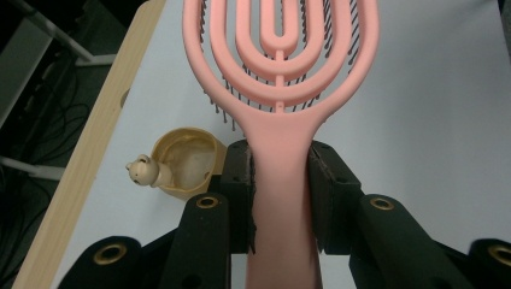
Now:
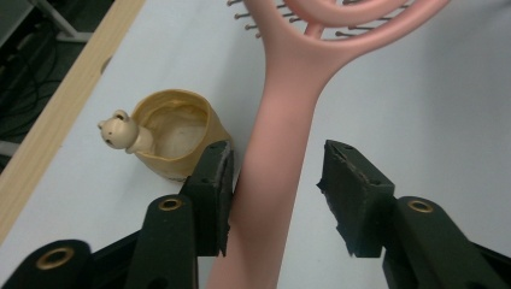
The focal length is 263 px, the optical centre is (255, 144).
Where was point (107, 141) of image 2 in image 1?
[135, 181]
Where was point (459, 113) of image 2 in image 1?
[447, 117]
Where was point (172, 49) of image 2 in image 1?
[180, 79]
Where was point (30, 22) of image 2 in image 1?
[51, 52]
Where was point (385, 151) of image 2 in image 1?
[378, 159]
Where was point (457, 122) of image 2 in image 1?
[445, 126]
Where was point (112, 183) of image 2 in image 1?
[142, 208]
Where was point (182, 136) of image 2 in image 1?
[196, 163]
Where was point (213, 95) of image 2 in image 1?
[221, 120]
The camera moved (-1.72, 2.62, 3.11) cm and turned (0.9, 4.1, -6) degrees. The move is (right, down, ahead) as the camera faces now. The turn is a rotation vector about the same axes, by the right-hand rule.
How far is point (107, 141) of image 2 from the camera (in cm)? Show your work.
In image 1: (135, 181)
Lens distortion: small
Without the rotation = (135, 181) rotated by (-0.9, -4.1, 6) degrees = (108, 172)
Shift in y = 172 - 141 = 31 px
Pixels from centre = 172 - 144 = 28 px
Depth = (focal length * move down - pixels from centre * move ahead) / shift = (263 * 2.62 - 28 * 3.11) / 31 = (689.06 - 87.08) / 31 = 601.98 / 31 = 19.4 cm
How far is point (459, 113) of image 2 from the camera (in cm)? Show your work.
In image 1: (447, 117)
Lens distortion: small
Without the rotation = (447, 117) rotated by (-0.9, -4.1, 6) degrees = (421, 141)
Shift in x = 421 - 459 = -38 px
Pixels from centre = 421 - 255 = 166 px
Depth = (focal length * move right - pixels from centre * move ahead) / shift = (263 * (-1.72) - 166 * 3.11) / (-38) = (-452.36 - 516.26) / (-38) = -968.62 / (-38) = 25.5 cm
